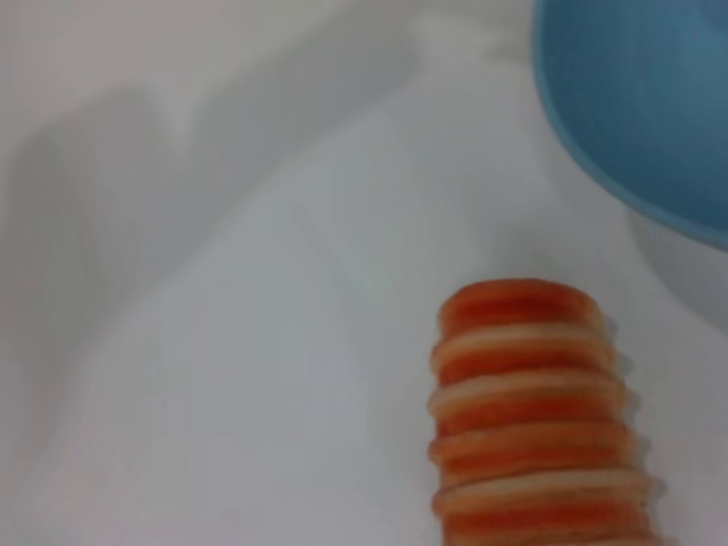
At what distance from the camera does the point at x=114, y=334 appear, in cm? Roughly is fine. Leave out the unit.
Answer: 28
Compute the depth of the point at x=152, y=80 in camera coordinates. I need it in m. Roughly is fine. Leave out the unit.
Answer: 0.34
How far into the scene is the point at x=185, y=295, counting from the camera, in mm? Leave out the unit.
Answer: 280
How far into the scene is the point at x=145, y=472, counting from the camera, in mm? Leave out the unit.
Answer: 248
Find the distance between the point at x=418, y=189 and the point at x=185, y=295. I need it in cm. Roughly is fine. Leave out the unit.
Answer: 10
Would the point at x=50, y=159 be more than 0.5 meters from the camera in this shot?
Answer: No
